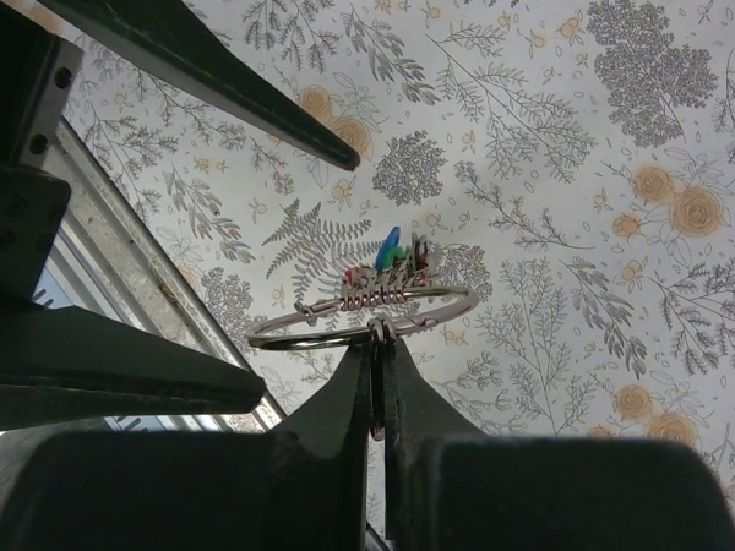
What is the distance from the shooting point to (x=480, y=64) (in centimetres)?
39.0

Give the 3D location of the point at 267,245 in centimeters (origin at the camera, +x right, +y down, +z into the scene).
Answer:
(-8.4, -2.5, 41.0)

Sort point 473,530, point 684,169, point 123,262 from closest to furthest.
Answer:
1. point 473,530
2. point 684,169
3. point 123,262

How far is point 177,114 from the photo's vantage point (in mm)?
417

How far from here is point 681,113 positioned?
1.224 ft

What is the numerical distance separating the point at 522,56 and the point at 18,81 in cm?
35.8

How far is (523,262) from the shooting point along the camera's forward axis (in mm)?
387

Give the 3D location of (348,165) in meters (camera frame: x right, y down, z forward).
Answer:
(-0.005, -0.031, 0.135)

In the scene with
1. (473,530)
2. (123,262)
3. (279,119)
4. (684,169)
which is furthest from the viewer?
(123,262)

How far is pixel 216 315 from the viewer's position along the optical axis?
0.415 m

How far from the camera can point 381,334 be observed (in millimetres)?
133

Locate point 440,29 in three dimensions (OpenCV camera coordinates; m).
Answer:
(0.060, -0.202, 0.393)

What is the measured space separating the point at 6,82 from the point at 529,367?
0.367m

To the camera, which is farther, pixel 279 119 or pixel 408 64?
pixel 408 64

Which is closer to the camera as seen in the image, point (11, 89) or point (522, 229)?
point (11, 89)

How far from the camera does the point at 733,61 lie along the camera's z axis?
369mm

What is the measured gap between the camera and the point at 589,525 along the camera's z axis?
0.029 meters

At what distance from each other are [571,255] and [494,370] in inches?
4.43

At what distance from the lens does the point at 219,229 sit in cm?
41.4

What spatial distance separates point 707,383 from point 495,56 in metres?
0.315

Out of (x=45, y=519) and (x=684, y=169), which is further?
(x=684, y=169)

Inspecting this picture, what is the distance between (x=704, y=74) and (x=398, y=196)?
261mm

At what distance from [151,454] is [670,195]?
43.4 centimetres
